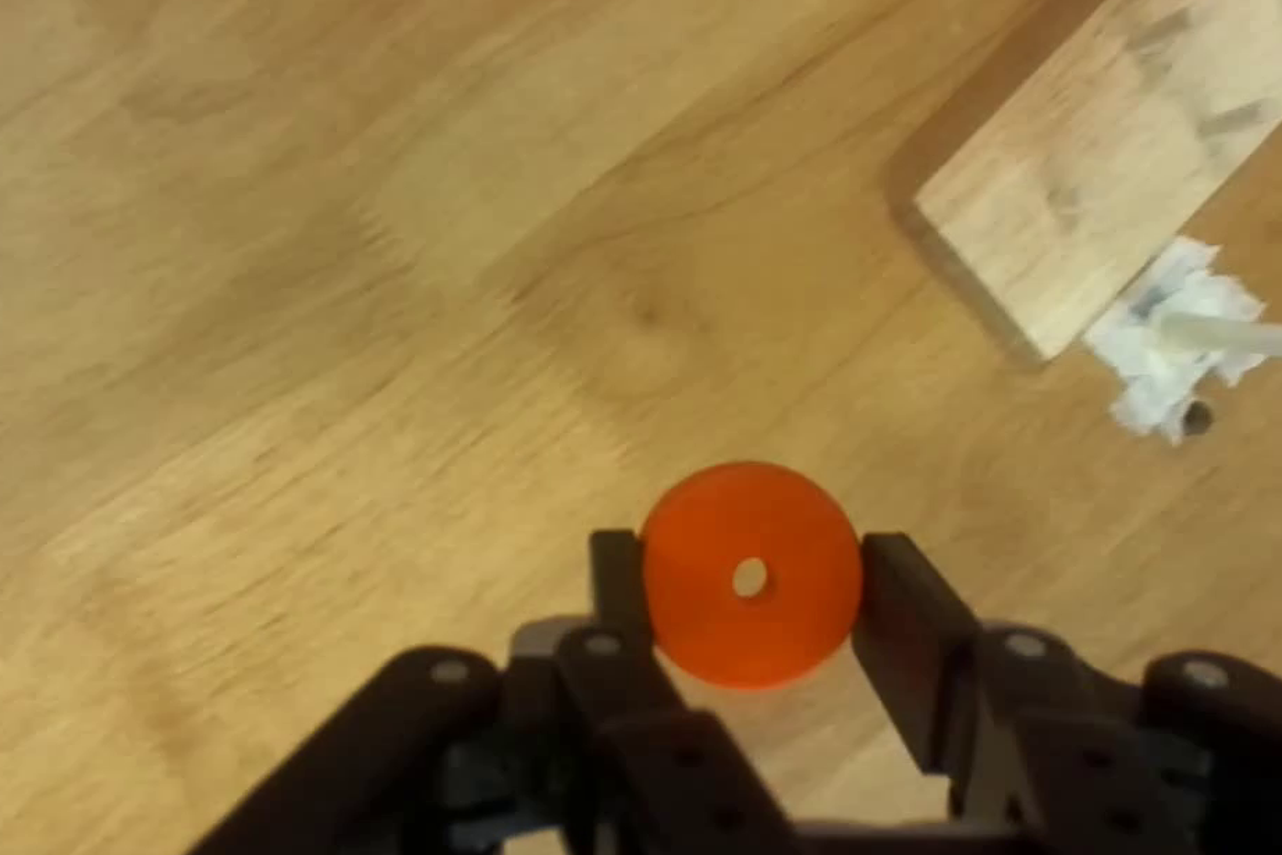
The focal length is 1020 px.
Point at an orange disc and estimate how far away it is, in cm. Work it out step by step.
Position in the image: (755, 559)
Edge pixels: (748, 462), (756, 688)
Size in pixels = sqrt((756 - 748)^2 + (688 - 462)^2) = 226 px
True size ≈ 3.6 cm
Distance from the camera = focal length * true size / size in pixels = 1020 * 3.6 / 226 = 16.2 cm
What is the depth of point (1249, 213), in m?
0.268
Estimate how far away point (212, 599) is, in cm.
23.2
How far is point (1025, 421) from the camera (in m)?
0.261
